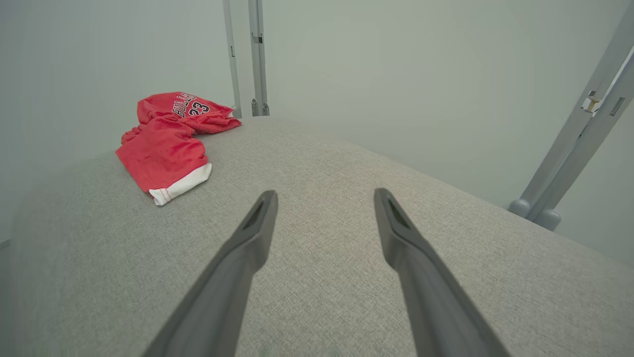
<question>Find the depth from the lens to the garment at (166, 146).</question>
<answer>Approximately 34.9 centimetres.</answer>
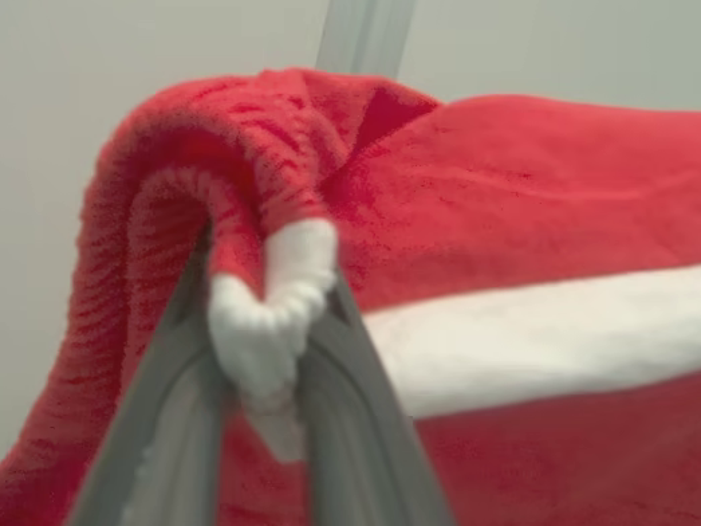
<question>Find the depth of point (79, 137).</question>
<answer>Approximately 34.8 centimetres.</answer>
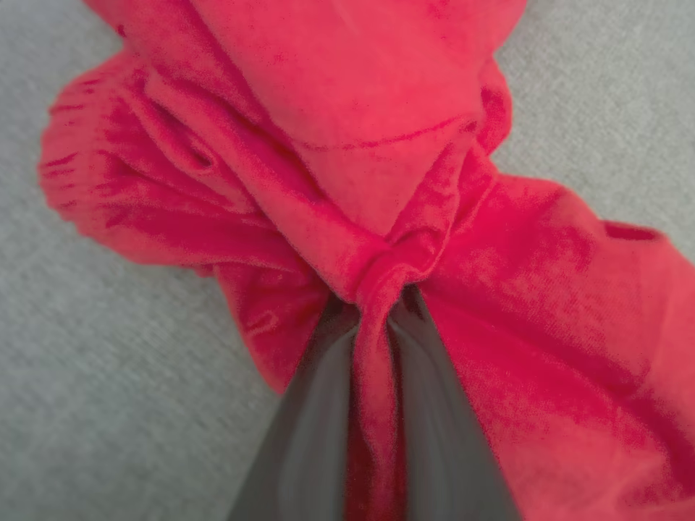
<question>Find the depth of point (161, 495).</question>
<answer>Approximately 7.9 centimetres.</answer>
